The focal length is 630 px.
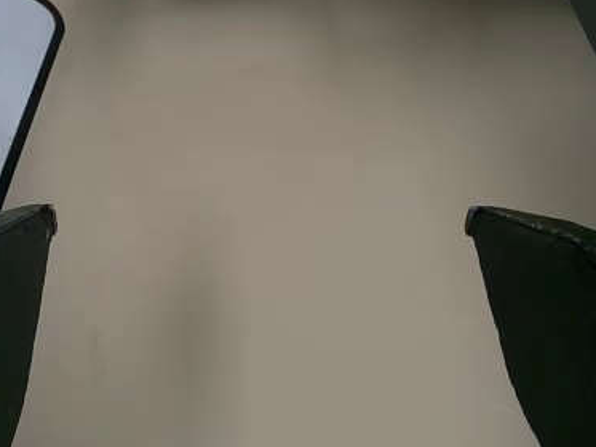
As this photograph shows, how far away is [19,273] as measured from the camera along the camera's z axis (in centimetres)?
8.3

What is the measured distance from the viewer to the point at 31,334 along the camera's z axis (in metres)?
0.089

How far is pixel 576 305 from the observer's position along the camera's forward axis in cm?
8.0

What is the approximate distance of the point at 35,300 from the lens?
0.091 metres

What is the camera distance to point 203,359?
0.215m

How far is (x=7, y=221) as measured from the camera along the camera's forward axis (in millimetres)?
84

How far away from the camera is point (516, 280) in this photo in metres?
0.093

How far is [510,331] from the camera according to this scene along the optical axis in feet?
0.315
